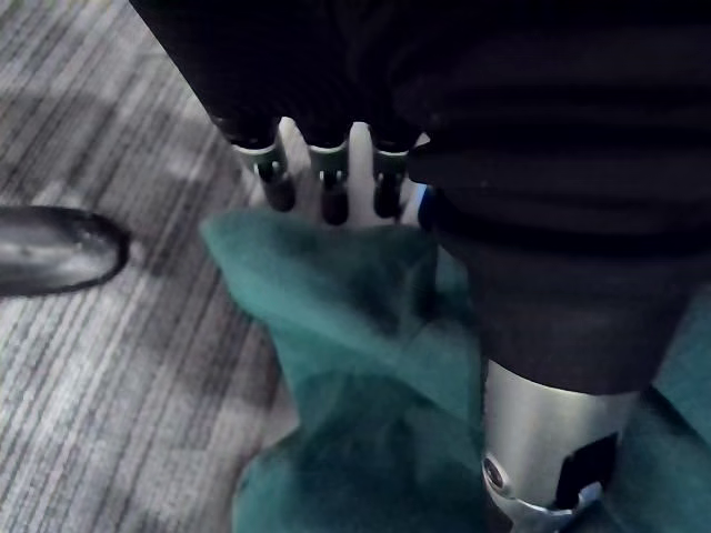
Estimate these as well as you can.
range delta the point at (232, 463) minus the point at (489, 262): 192 millimeters.
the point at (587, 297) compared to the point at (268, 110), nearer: The point at (587, 297).
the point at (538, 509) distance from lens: 91 millimeters.
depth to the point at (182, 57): 82 millimeters.
